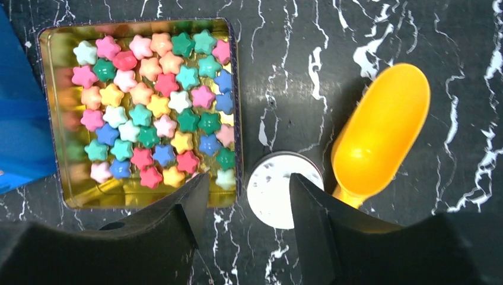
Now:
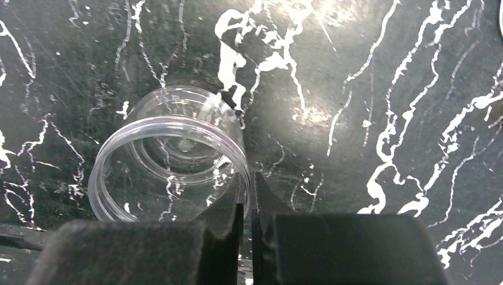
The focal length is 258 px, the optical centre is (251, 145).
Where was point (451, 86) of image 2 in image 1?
[251, 250]
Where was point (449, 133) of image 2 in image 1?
[269, 276]
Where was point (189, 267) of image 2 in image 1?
on the gripper
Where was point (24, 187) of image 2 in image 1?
out of view
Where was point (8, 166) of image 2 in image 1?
out of view
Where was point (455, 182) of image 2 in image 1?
out of view
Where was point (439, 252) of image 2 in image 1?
on the gripper
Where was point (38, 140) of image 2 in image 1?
out of view
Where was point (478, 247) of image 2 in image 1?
out of view
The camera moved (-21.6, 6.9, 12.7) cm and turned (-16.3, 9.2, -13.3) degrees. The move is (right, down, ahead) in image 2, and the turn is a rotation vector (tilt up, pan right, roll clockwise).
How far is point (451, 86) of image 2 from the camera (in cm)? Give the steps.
Same point in image 1: (251, 250)
Lens distortion: small
With the camera's turn undone = (251, 250) rotated by (16.3, -9.2, 13.3) degrees = (196, 166)
Disparity in x = 196 - 451 = -255 px
Pixels from centre = 196 - 251 = -55 px
Depth = (focal length * move right - pixels from centre * move ahead) / disparity = (258 * (-21.6) - (-55) * 12.7) / (-255) = (-5572.8 - (-698.5)) / (-255) = -4874.3 / (-255) = 19.1 cm
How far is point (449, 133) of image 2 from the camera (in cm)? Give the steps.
Same point in image 1: (269, 276)
Lens distortion: small
With the camera's turn undone = (269, 276) rotated by (16.3, -9.2, 13.3) degrees = (208, 191)
Disparity in x = 208 - 449 = -241 px
Pixels from centre = 208 - 251 = -43 px
Depth = (focal length * move right - pixels from centre * move ahead) / disparity = (258 * (-21.6) - (-43) * 12.7) / (-241) = (-5572.8 - (-546.1)) / (-241) = -5026.7 / (-241) = 20.9 cm
